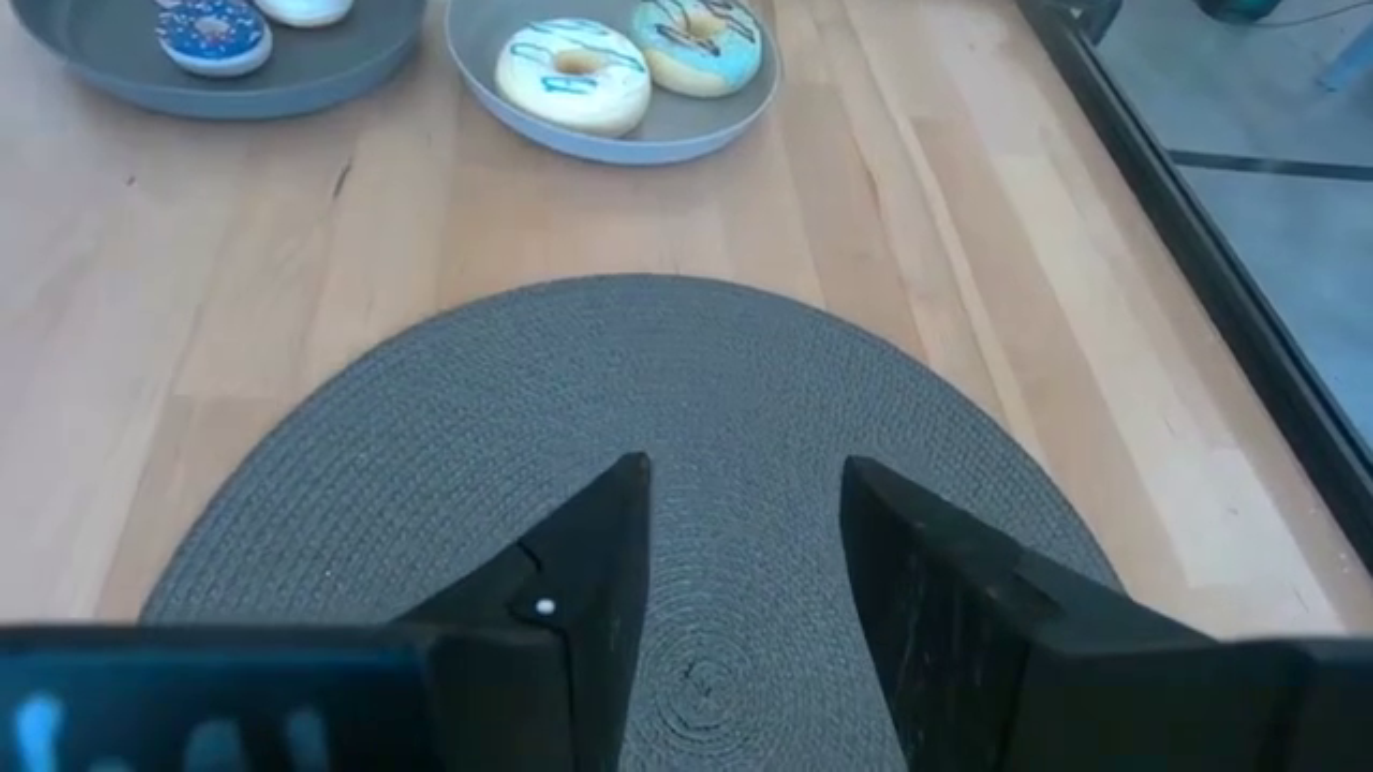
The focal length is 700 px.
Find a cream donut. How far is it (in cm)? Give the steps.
Pixel: (573, 78)
Endpoints: (502, 48), (648, 97)
Span in pixels = sqrt((648 - 502)^2 + (97 - 48)^2) = 154 px
Real span: about 8.1 cm
Depth = focal length * real span / span in pixels = 700 * 8.1 / 154 = 36.8 cm
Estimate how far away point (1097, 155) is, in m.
0.468
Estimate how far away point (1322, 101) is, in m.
2.549
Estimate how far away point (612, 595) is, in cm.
7.2
